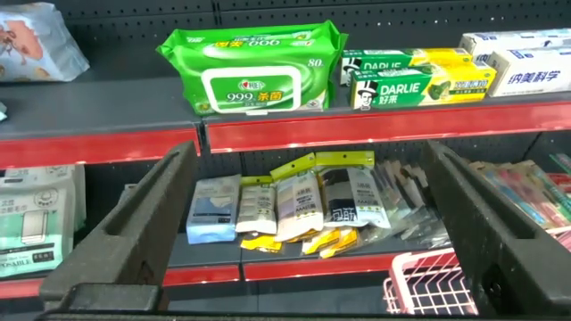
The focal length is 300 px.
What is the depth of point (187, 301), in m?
0.99
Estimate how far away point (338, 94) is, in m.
0.43
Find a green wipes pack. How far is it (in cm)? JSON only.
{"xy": [254, 66], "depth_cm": 33.2}
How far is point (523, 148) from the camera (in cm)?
88.7
